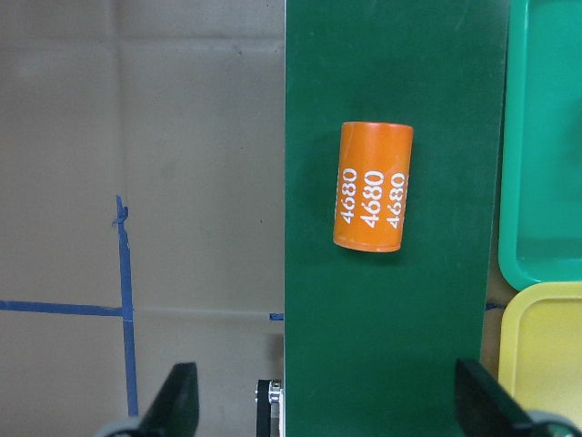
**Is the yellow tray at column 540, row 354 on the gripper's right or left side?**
right

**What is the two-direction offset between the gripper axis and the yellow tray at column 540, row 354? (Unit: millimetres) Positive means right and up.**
213, -86

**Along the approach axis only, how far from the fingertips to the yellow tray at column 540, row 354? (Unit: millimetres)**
214

